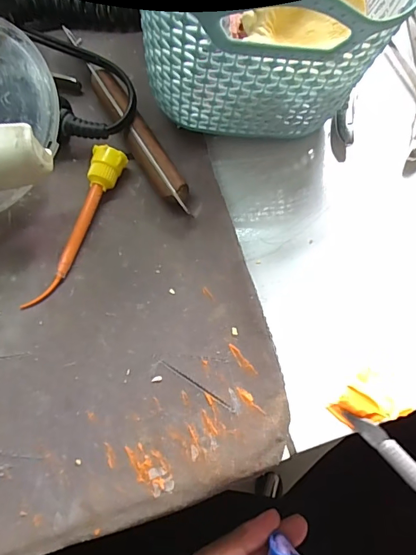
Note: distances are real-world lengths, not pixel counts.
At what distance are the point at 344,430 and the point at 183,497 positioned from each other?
7.5 centimetres

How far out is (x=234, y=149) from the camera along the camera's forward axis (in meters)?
0.24

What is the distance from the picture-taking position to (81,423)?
17.9cm

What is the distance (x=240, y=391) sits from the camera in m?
0.18

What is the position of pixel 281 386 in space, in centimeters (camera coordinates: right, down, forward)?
(3.3, 4.8, 18.6)

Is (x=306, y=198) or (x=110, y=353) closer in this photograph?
(x=110, y=353)

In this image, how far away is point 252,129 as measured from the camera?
22.0 centimetres

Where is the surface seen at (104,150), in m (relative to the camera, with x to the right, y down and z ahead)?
(-0.052, -0.064, 0.212)

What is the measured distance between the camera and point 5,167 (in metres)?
0.17

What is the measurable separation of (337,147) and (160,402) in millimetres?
168

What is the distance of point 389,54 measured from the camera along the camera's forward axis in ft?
0.84

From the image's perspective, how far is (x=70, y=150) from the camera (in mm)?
229

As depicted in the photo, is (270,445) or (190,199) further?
(190,199)

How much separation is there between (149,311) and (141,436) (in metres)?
0.06

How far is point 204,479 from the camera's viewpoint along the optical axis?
17.3cm

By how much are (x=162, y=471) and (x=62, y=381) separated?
0.192 feet

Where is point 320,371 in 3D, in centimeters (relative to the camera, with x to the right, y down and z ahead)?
(5.2, 4.3, 19.3)

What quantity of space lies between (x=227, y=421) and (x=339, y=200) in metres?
0.13

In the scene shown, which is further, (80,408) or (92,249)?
(92,249)

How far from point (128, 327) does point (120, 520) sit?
7.9 centimetres

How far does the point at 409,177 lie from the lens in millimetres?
231
